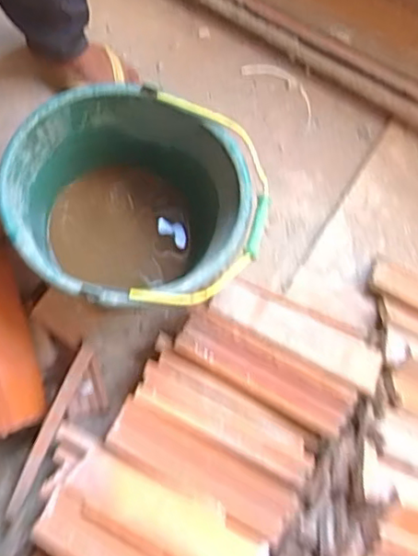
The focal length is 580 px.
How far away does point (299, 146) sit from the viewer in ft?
3.28

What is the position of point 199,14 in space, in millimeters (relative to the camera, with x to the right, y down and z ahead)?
(-20, -482, 1012)

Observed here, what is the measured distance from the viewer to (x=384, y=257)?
95.3 centimetres

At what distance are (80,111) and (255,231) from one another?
0.929 ft

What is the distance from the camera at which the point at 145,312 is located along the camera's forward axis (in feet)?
2.91

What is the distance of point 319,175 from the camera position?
98.9 cm

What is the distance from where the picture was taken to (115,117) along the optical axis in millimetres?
768

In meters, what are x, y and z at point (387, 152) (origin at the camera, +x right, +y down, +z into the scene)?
(0.287, -0.218, 1.010)

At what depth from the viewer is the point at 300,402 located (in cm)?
80.8

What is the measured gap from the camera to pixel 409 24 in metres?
1.06

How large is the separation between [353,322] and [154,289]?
384 mm

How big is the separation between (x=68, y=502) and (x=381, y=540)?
328mm

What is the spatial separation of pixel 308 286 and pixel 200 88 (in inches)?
14.97

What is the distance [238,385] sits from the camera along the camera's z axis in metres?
0.81

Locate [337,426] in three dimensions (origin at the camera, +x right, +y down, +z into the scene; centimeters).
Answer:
(15.5, 18.3, 81.4)

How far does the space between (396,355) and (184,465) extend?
0.33m

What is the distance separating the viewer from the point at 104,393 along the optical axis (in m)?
0.84
